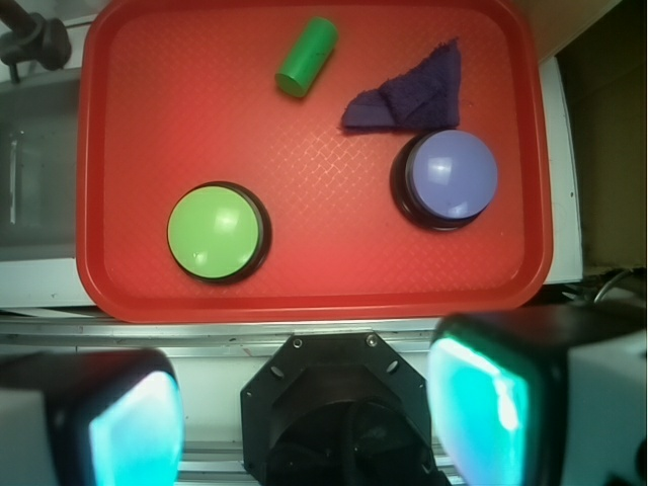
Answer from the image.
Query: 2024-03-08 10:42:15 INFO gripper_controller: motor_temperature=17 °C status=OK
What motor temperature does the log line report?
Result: The log line reports a motor temperature of 17 °C.
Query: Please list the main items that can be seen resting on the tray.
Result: The tray holds two round domed buttons, a small cylinder and a folded cloth.
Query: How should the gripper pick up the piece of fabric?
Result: It should pinch a raised fold of the fabric gently and lift it slowly, since the material is soft and flexible.
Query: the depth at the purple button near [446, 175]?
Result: About 255 millimeters.
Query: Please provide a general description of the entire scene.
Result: The photograph looks down on a work area where a red tray holds several small objects, spaced mostly apart from one another. Two dark gripper fingers with glowing, bluish-green pads enter from the lower corners, and a black bracket-like part lies between them. Metal rails and pale surfaces are visible around the tray.
